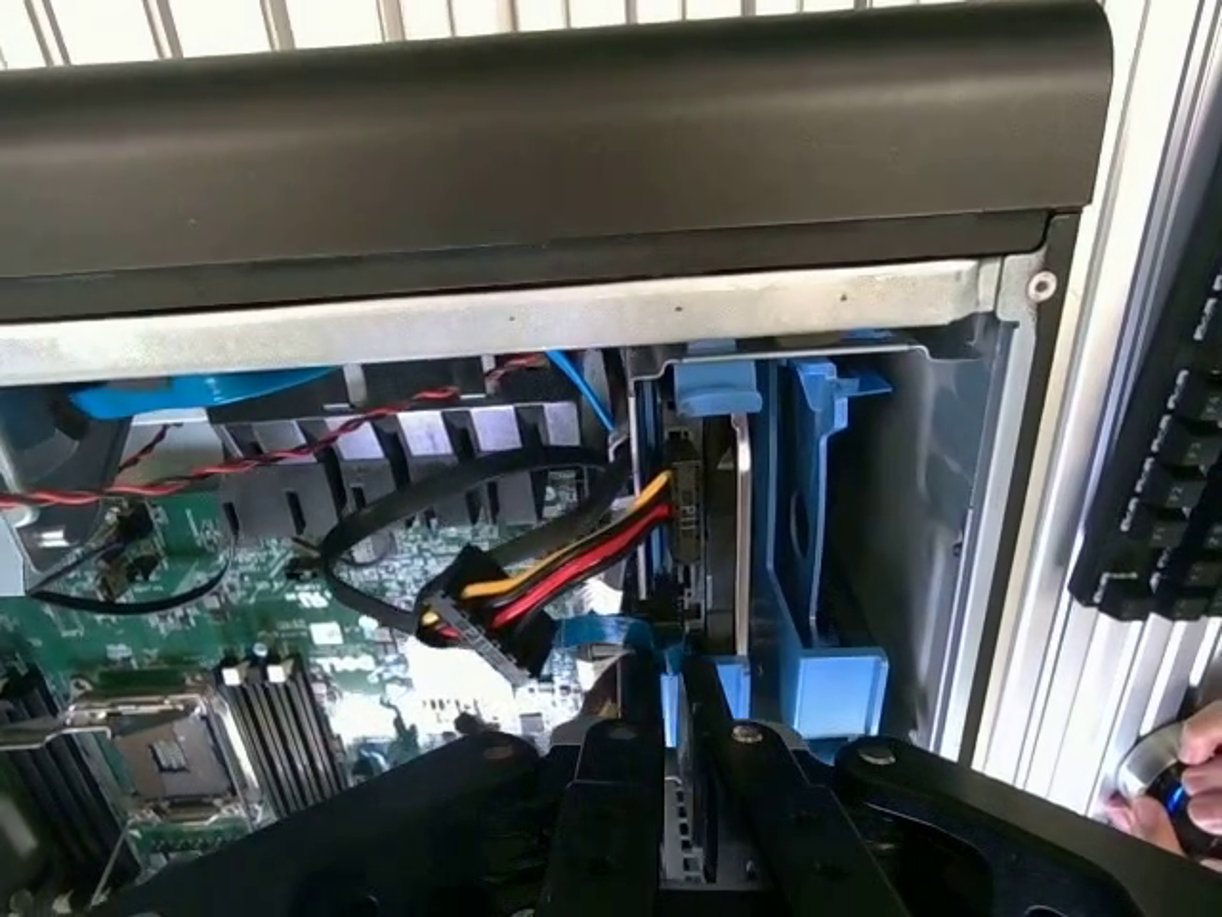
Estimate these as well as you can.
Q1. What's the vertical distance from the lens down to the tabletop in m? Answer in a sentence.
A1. The camera is 0.296 m above the tabletop.

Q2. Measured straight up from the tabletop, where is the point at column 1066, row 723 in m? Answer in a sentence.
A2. The point at column 1066, row 723 is 0.000 m above the tabletop.

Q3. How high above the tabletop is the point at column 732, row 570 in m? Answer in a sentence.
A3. The point at column 732, row 570 is 0.149 m above the tabletop.

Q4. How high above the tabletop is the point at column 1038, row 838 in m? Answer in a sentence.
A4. The point at column 1038, row 838 is 0.240 m above the tabletop.

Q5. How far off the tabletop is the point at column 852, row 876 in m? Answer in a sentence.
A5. Relative to the tabletop, the height of the point at column 852, row 876 is 0.247 m.

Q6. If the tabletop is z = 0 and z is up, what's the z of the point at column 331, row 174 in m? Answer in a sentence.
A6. Relative to the tabletop, the height of the point at column 331, row 174 is 0.167 m.

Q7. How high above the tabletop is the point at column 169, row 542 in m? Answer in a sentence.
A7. Measured up from the tabletop, the point at column 169, row 542 is at 0.000 m.

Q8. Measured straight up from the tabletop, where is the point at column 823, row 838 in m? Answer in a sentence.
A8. The point at column 823, row 838 is 0.241 m above the tabletop.

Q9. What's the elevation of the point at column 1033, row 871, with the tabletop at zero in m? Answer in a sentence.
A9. Measured up from the tabletop, the point at column 1033, row 871 is at 0.242 m.

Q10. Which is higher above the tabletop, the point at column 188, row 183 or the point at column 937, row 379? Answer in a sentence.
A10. Of the point at column 188, row 183 and the point at column 937, row 379, the point at column 188, row 183 is higher.

